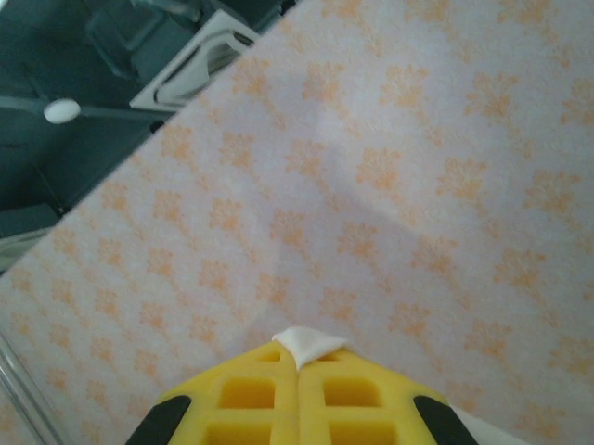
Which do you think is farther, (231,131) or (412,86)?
(231,131)

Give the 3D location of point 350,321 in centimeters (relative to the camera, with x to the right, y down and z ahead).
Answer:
(6.7, 13.7, 48.8)

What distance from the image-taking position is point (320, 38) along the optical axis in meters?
0.423

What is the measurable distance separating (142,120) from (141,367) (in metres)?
2.841

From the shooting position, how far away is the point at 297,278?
1.632ft

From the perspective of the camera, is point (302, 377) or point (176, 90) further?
point (176, 90)

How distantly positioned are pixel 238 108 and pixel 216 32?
2.112 meters

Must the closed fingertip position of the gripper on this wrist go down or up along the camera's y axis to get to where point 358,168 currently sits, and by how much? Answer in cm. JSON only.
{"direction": "up", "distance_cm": 9.8}

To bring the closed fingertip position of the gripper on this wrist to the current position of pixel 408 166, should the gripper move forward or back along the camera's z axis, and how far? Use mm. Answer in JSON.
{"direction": "forward", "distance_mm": 332}

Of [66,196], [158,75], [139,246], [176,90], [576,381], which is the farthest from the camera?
[66,196]

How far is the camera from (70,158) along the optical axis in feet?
10.759

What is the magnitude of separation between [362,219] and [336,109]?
137mm

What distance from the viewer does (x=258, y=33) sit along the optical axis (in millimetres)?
2778

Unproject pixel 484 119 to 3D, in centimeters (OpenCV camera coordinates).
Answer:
(20.0, -11.0, 39.3)

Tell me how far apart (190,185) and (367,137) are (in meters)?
0.254

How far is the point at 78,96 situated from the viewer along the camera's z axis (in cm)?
247.4

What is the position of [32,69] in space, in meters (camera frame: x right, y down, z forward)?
(-1.722, -0.968, 2.310)

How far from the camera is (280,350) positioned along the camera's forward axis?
0.083 meters

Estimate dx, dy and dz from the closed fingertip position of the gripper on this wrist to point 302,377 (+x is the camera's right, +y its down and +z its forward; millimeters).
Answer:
(0, -4, -23)

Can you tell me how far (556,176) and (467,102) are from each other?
123mm

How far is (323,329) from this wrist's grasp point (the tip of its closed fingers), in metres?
0.427

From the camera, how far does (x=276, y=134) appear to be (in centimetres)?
46.3

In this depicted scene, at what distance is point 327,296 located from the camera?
49.0 cm

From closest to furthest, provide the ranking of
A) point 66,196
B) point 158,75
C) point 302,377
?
point 302,377
point 158,75
point 66,196

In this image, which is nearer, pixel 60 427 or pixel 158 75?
pixel 60 427

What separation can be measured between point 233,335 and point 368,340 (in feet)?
0.667

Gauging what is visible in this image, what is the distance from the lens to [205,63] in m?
2.459
